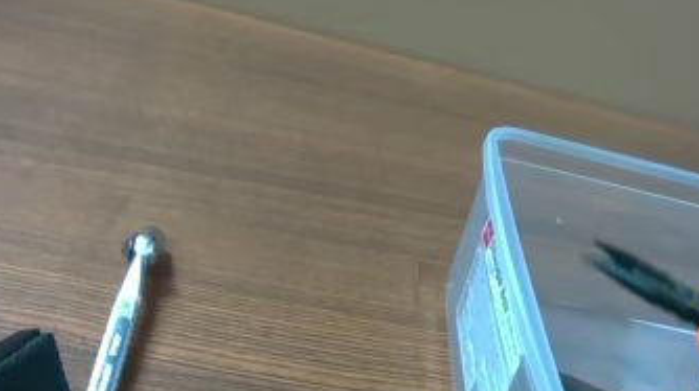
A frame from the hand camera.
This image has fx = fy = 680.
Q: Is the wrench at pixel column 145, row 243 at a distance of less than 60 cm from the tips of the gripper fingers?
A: yes
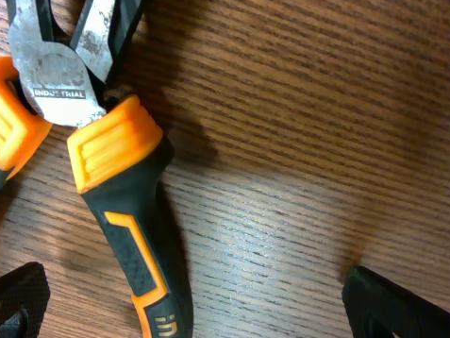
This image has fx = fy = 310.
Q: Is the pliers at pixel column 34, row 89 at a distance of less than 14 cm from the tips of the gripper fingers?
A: yes
